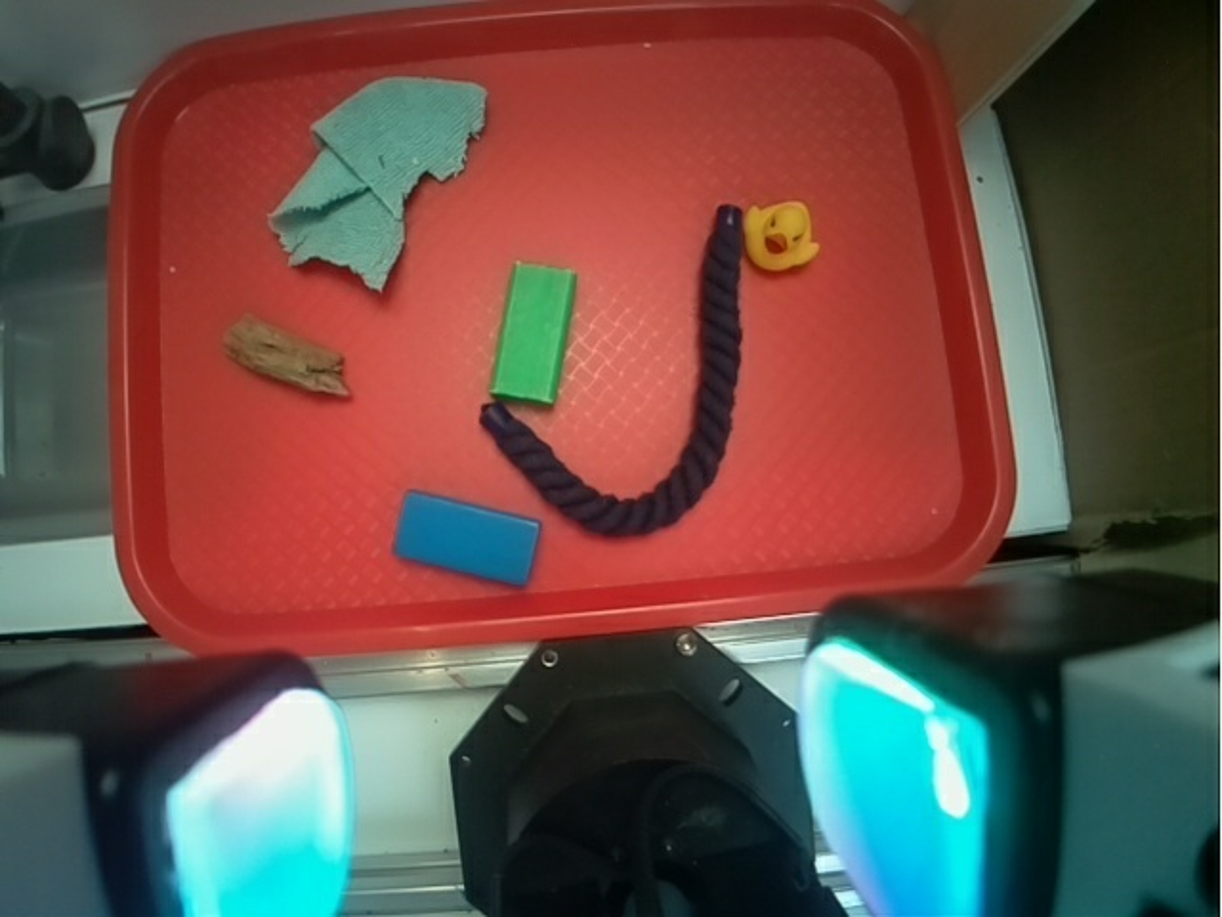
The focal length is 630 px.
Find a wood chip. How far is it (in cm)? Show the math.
Pixel: (270, 352)
Endpoints: (228, 332), (344, 383)
Size in the image = sqrt((344 - 228)^2 + (383 - 332)^2) = 127 px
Real size ≈ 6.1 cm
Distance = focal length * real size / size in the image = 630 * 6.1 / 127 = 30.3 cm
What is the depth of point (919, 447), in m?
0.29
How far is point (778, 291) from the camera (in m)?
0.30
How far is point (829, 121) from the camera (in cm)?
30.7
